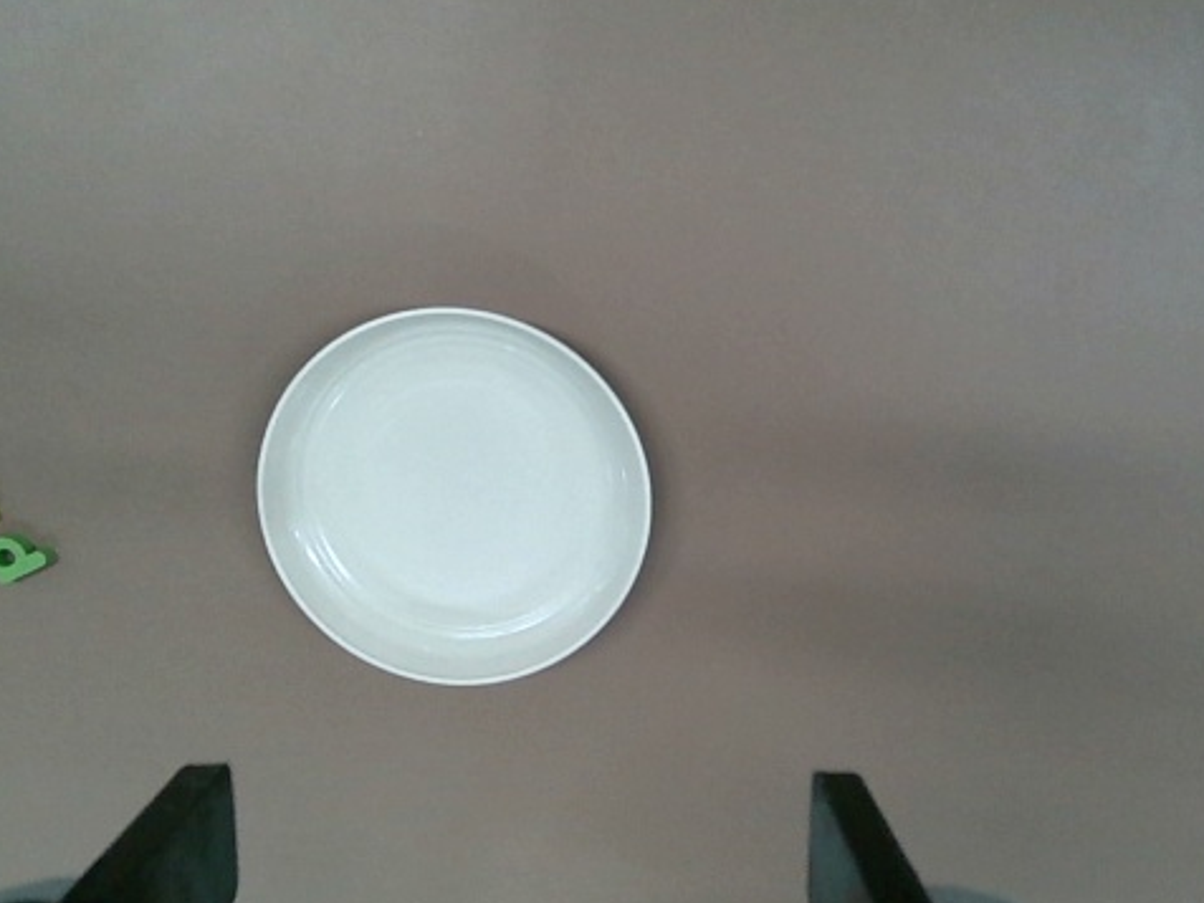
**Tell me if the plate would slide into a 90 mm opening without touching the sides. (yes/no)**
No.

**Checking: how far is the plate from my camera right now in millimeters?**
508

